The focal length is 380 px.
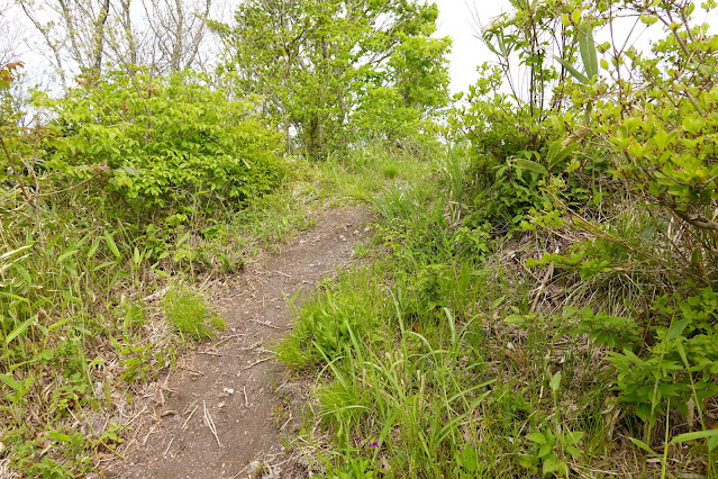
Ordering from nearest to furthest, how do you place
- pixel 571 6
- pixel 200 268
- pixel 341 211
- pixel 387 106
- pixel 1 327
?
pixel 571 6, pixel 1 327, pixel 200 268, pixel 341 211, pixel 387 106

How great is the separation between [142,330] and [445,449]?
2.47 m

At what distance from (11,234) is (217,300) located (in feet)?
5.27

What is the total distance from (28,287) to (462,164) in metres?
3.60

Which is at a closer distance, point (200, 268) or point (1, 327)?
point (1, 327)

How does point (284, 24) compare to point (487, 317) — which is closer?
point (487, 317)

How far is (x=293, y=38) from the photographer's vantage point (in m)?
7.03

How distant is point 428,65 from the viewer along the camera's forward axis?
852 centimetres

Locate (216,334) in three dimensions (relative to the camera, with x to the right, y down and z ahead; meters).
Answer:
(-1.17, 0.78, 3.09)

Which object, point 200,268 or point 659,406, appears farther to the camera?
point 200,268

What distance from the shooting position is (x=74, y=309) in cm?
293

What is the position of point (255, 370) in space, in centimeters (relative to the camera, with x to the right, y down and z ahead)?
(-74, 94, 271)

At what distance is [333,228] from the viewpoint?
168 inches

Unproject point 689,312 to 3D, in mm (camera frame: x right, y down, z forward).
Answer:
(1299, 285, 1487)

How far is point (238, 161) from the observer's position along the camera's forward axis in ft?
13.9

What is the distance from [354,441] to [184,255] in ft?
7.91

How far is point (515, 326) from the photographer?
2348 millimetres

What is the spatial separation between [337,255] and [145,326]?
1754 millimetres

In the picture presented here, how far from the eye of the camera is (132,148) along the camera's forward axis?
3.56 m

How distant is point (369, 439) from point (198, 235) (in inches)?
119

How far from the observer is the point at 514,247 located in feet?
9.33

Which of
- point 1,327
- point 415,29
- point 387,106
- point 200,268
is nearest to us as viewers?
point 1,327

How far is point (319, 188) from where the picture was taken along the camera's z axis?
510 cm
